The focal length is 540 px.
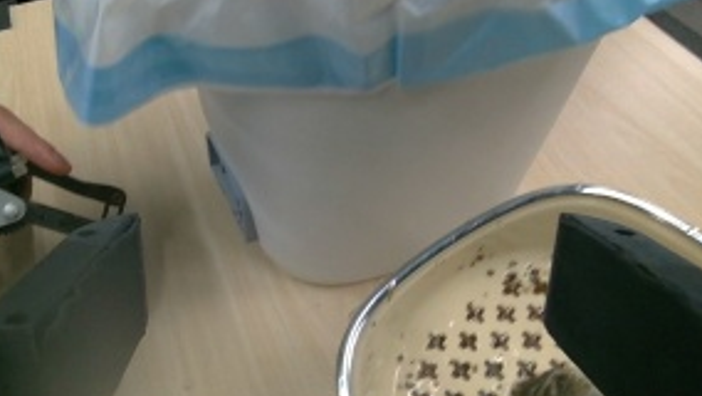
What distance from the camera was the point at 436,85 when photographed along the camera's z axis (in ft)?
0.638

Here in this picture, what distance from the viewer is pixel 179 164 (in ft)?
1.210

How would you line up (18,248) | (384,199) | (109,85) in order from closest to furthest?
(109,85) → (384,199) → (18,248)

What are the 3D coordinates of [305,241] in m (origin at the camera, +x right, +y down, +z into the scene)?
(-0.024, 0.023, 0.279)

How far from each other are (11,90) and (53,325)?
430 millimetres

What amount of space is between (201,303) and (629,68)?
0.379 meters

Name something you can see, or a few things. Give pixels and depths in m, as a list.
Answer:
- basket [418,273]: 0.185 m
- bin [394,174]: 0.237 m
- blue hem [369,63]: 0.166 m

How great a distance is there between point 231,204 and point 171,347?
94 millimetres

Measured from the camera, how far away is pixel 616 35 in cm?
47.7

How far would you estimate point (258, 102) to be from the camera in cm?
19.7

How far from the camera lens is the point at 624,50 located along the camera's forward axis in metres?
0.467

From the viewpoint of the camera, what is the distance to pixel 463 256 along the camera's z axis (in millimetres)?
200

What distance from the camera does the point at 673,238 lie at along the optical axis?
199 millimetres

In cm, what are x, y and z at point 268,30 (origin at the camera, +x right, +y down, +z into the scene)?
(-2.4, -4.9, 15.6)

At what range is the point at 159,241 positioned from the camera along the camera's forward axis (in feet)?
1.088

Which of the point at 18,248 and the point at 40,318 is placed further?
the point at 18,248

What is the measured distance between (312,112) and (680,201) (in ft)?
0.958

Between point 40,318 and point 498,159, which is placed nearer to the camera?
point 40,318
